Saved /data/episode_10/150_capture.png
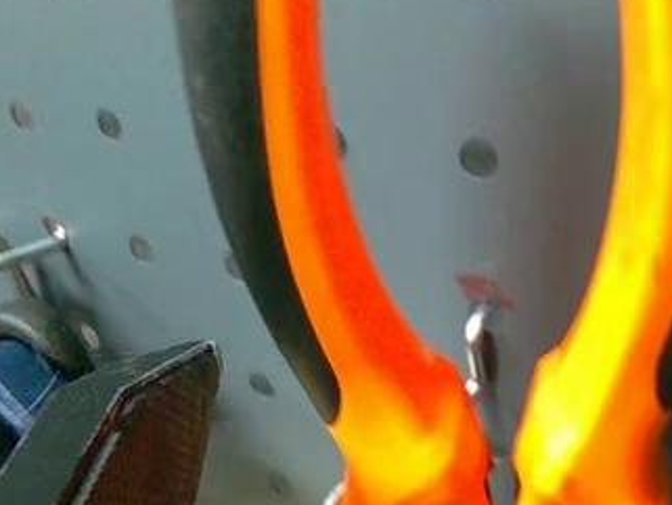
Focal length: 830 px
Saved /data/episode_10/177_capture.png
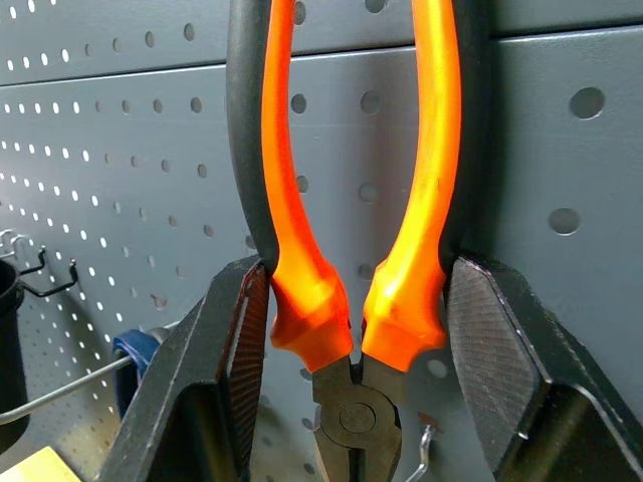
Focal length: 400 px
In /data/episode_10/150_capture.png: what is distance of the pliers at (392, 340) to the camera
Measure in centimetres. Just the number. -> 9.1
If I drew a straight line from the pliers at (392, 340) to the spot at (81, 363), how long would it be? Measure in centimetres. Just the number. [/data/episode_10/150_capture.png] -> 10.1
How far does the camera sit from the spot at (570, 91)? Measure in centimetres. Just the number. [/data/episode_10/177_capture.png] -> 8.1
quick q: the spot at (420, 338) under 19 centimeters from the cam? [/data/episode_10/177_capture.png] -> Yep
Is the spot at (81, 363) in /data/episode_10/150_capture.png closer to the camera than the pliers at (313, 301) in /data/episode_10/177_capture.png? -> Nope
